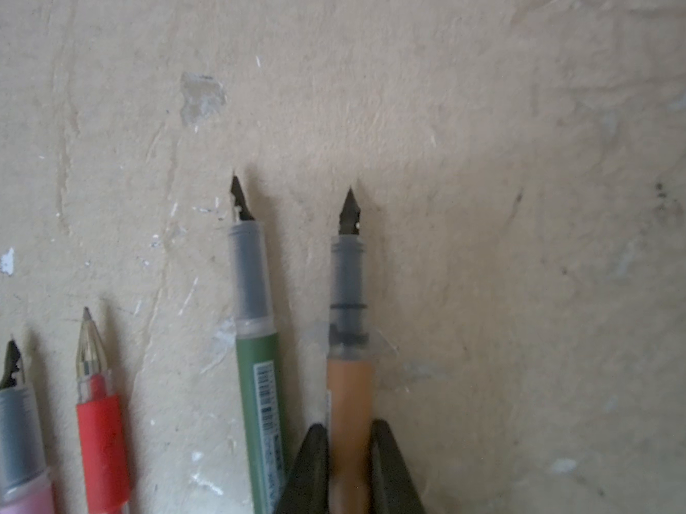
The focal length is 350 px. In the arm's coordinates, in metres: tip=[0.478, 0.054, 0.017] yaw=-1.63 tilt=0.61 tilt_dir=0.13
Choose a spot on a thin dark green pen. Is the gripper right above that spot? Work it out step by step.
Thin dark green pen: pixel (259, 393)
Going straight down, the gripper lands at: (346, 444)
Error right in the picture ≈ -0.024 m
Error up in the picture ≈ 0.013 m
Picture right, in the arm's axes = (cos(yaw), sin(yaw)) = (cos(-1.63), sin(-1.63)) = (-0.059, -0.998)
Picture up, in the arm's axes = (-sin(yaw), cos(yaw)) = (0.998, -0.059)
Move = error right · picture right + error up · picture up = -0.024 · (-0.059, -0.998) + 0.013 · (0.998, -0.059) = (0.014, 0.023) m
Target = tip + move = (0.478, 0.054) + (0.014, 0.023) = (0.492, 0.077) m
Distance to move = √(0.014² + 0.023²) = 0.027 m
Lined up (within 0.02 m)? 0.027 ≥ 0.02, so no
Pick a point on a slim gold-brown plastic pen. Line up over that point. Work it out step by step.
Slim gold-brown plastic pen: pixel (349, 388)
Going straight down, the gripper lands at: (346, 444)
Error right in the picture ≈ 0.002 m
Error up in the picture ≈ 0.017 m
Picture right, in the arm's axes = (cos(yaw), sin(yaw)) = (cos(-1.63), sin(-1.63)) = (-0.059, -0.998)
Picture up, in the arm's axes = (-sin(yaw), cos(yaw)) = (0.998, -0.059)
Move = error right · picture right + error up · picture up = 0.002 · (-0.059, -0.998) + 0.017 · (0.998, -0.059) = (0.017, -0.003) m
Target = tip + move = (0.478, 0.054) + (0.017, -0.003) = (0.495, 0.051) m
Distance to move = √(0.017² + (-0.003)²) = 0.017 m
Lined up already (within 0.02 m)? 0.017 < 0.02, so yes
